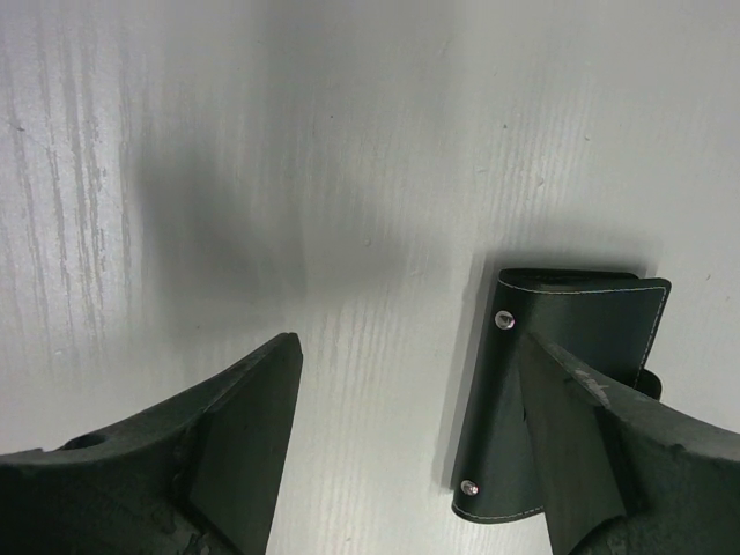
Operator: Compare the depth of pixel (143, 271) and pixel (663, 132). Which is farther?
Robot: Pixel (663, 132)
Operator: Depth estimate for pixel (474, 207), please.
Robot: 6.6 inches
Operator: Estimate, in the real 3D scene, the distance from pixel (35, 215) to pixel (663, 132).
Robot: 8.1 inches
